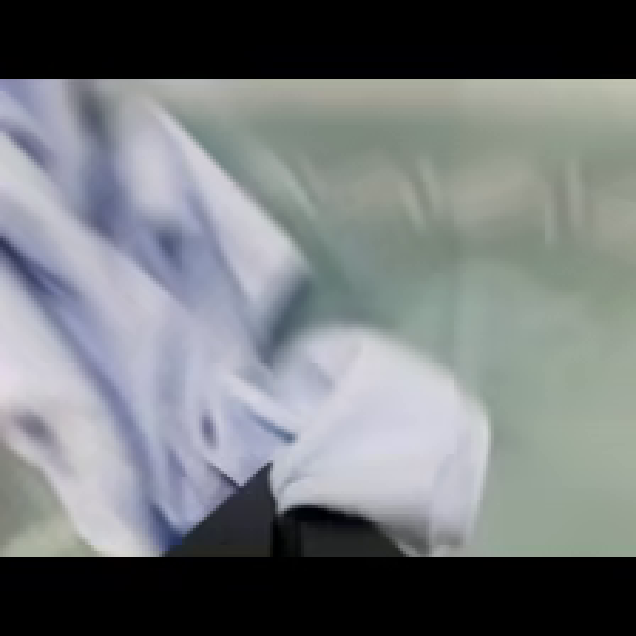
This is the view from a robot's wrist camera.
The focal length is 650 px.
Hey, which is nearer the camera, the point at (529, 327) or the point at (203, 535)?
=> The point at (203, 535)
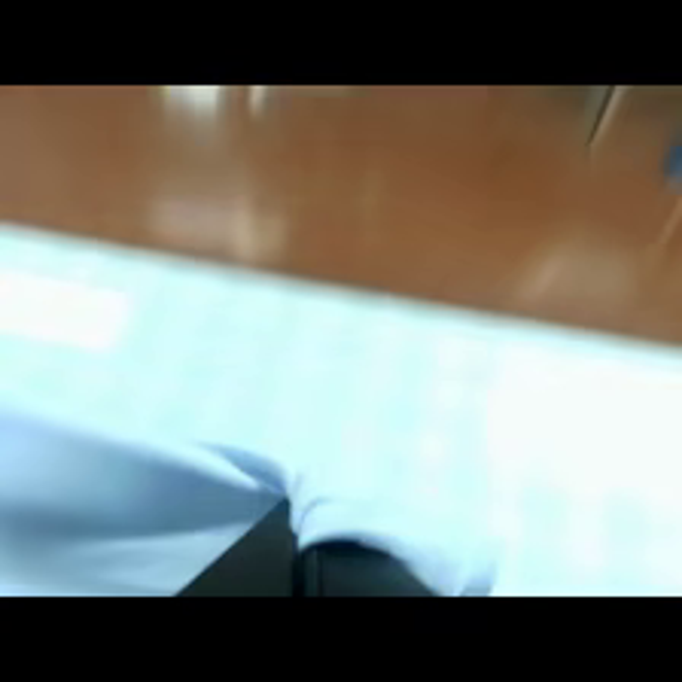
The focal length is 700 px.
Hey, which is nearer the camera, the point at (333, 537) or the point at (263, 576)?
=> The point at (263, 576)
